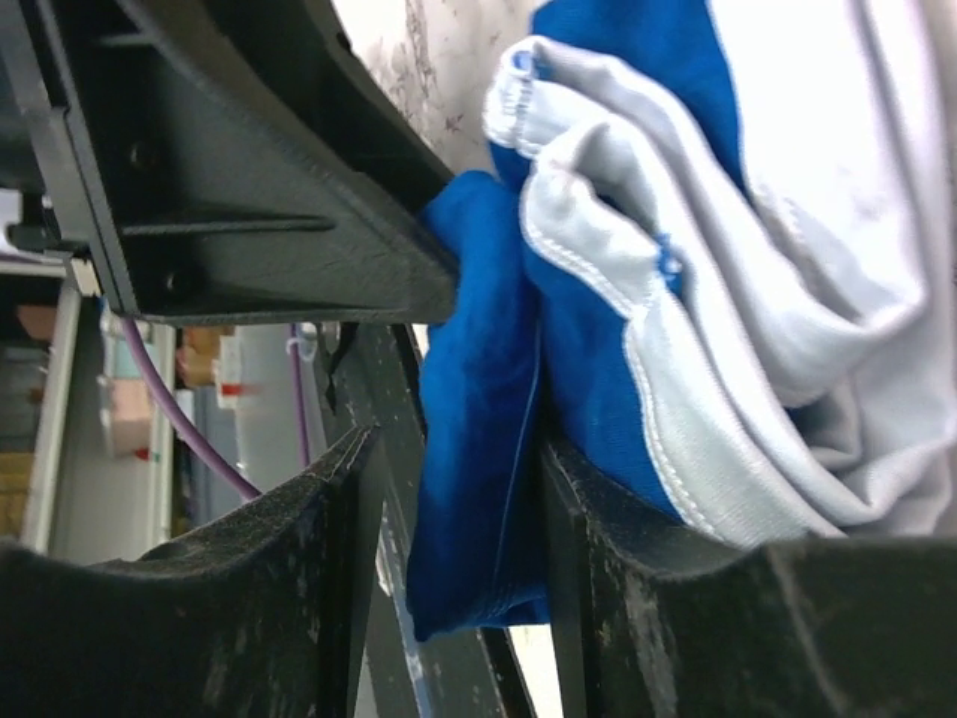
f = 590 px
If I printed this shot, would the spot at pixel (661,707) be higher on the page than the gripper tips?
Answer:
No
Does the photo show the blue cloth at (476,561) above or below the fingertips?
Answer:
Below
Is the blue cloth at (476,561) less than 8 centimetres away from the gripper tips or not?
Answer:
Yes
